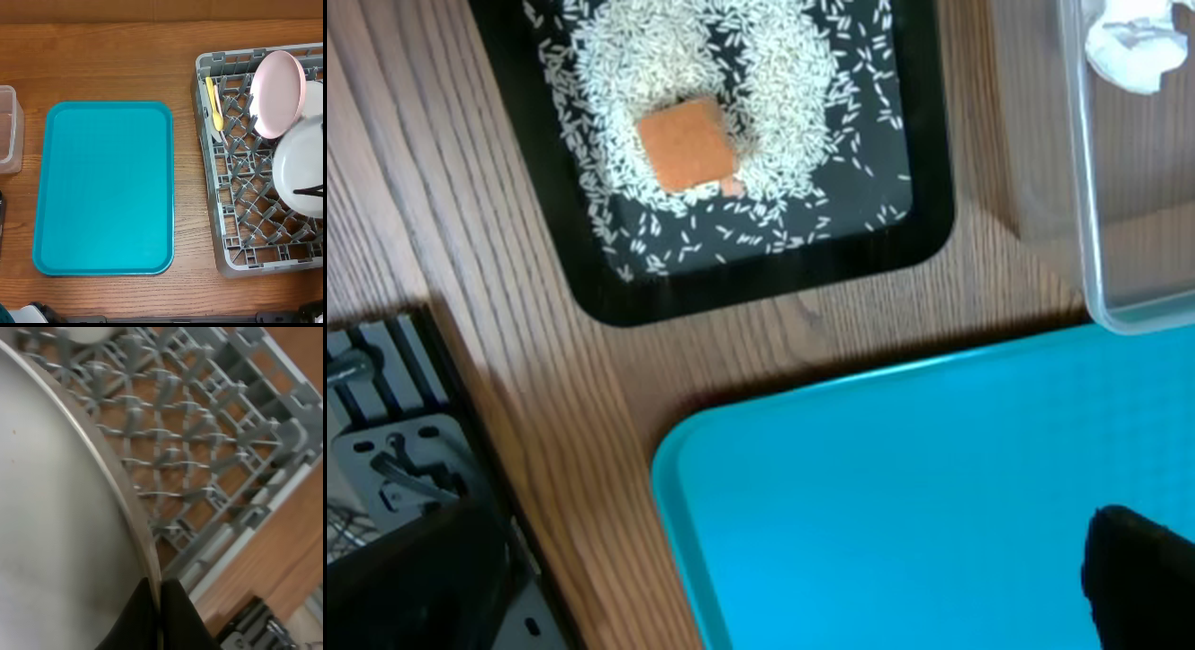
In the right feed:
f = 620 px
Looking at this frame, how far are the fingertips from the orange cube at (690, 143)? roughly 22.1 centimetres
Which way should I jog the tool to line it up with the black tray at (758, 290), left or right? left
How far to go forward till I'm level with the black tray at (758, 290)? roughly 22.4 centimetres
